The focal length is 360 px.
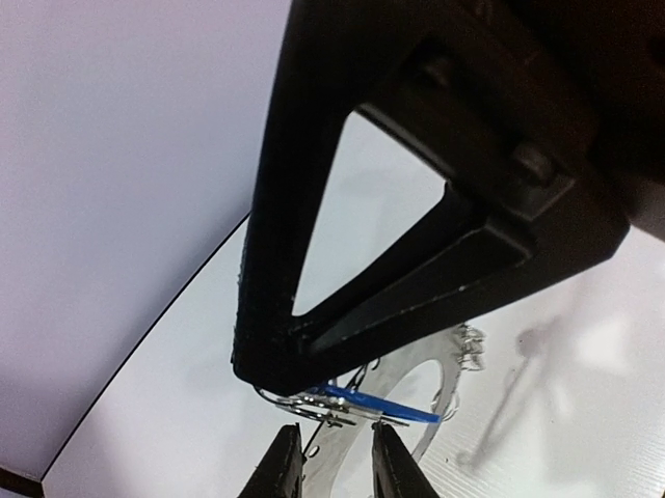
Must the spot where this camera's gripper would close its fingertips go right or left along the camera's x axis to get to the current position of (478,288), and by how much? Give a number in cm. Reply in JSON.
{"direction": "right", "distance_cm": 2.3}

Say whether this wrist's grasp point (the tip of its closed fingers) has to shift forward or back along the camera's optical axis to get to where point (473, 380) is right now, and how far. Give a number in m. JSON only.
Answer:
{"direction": "forward", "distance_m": 0.210}

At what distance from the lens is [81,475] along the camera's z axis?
0.417 meters

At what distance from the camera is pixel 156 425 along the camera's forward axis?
0.424m

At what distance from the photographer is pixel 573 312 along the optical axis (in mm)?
291

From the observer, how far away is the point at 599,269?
301 millimetres

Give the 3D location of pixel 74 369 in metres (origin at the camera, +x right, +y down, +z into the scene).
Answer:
(-0.453, 0.215, 0.504)

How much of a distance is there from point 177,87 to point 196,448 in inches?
21.02

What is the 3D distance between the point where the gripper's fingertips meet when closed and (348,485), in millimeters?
255

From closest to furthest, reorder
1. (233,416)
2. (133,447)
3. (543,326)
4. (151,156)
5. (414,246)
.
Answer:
1. (414,246)
2. (543,326)
3. (233,416)
4. (133,447)
5. (151,156)

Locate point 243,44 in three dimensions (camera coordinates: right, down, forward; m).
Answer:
(-0.149, -0.371, 0.556)

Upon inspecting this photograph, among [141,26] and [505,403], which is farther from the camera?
[141,26]

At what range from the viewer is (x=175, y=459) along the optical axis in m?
0.377

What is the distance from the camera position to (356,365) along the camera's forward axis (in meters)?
0.070

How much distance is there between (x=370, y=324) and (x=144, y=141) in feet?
1.835

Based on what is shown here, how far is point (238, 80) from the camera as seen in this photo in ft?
1.894

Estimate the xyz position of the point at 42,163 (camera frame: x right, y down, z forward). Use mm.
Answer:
(-414, -126, 393)

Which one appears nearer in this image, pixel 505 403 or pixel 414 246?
pixel 414 246

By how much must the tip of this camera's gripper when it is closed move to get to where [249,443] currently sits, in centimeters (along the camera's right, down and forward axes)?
(-8.9, 16.4, 26.3)

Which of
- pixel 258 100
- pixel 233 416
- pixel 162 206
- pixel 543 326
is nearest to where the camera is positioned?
pixel 543 326

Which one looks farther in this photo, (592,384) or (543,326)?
(543,326)

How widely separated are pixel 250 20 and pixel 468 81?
665mm

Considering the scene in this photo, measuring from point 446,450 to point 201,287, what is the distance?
1.482 ft

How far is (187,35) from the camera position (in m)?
0.482

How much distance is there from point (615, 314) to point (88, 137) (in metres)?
0.700

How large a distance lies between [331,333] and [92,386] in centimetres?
68.6

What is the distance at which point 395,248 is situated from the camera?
0.074 metres
